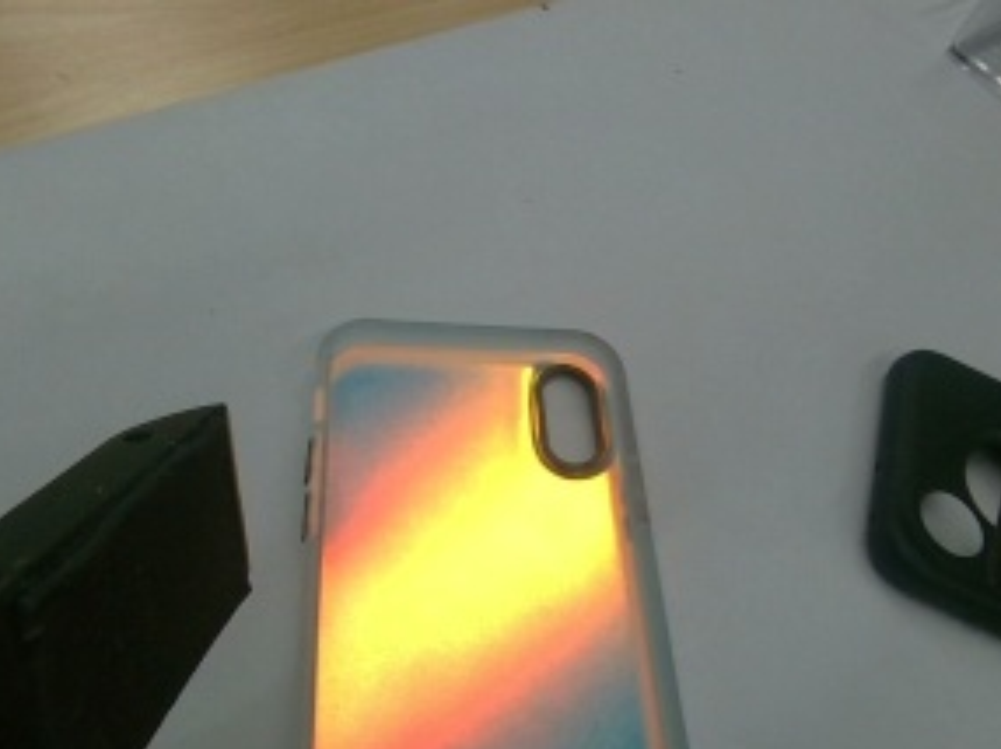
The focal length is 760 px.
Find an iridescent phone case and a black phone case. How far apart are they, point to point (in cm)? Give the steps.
Iridescent phone case: pixel (477, 593), depth ~ 16.4 cm
Black phone case: pixel (929, 509), depth ~ 19.3 cm
Gap in the image plane ~ 11.4 cm
Depth gap = 19.3 - 16.4 = 2.9 cm
Distance = sqrt(gap in the image plane**2 + depth gap**2) = sqrt(11.4**2 + 2.9**2) = 11.8 cm
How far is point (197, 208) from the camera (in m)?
0.20
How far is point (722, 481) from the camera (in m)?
0.19
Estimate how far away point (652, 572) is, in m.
0.17
